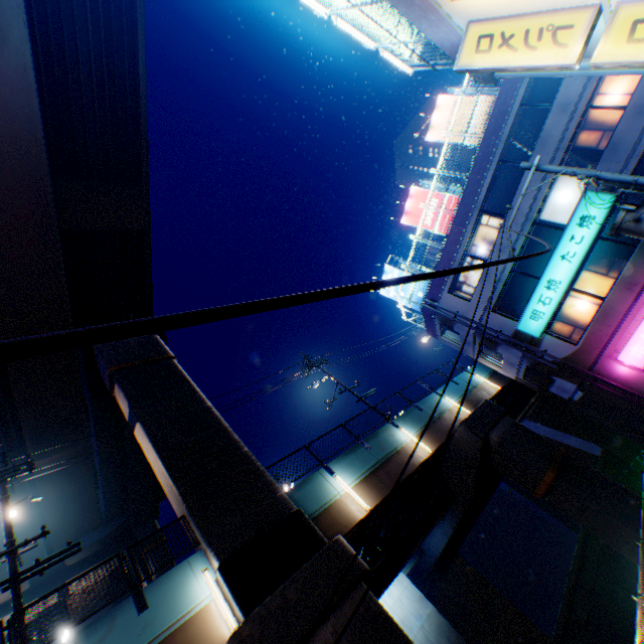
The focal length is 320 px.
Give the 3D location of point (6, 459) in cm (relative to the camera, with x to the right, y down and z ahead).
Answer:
(-1180, 514, 1205)

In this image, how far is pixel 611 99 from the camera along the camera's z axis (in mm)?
15234

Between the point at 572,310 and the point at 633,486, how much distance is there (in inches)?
1150

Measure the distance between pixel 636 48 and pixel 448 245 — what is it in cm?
1584

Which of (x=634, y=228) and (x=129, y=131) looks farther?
(x=129, y=131)

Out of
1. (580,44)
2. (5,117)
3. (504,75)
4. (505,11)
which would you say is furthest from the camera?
(5,117)

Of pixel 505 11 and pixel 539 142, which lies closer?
pixel 505 11

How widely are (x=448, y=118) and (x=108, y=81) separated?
19652 mm

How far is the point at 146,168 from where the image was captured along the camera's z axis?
16.7 metres

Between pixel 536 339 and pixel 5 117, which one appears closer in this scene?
pixel 5 117

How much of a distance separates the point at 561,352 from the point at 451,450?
26.7 ft

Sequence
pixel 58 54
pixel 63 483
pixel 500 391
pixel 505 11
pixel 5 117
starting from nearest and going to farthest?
pixel 505 11 < pixel 5 117 < pixel 58 54 < pixel 63 483 < pixel 500 391

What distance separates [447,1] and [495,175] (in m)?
14.7

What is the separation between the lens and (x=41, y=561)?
9523 mm

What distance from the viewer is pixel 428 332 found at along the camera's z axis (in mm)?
25922

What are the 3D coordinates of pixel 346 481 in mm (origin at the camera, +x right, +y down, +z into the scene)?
(1035, 6694, 13516)

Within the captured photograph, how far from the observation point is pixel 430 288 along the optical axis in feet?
74.3

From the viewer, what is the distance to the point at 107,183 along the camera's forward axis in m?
15.7

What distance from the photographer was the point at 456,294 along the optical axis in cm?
2200

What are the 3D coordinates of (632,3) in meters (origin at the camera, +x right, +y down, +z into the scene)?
(5.39, -5.53, 5.59)

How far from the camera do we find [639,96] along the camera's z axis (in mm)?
14172

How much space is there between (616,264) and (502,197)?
6.72 metres

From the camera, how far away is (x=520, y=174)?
60.0ft
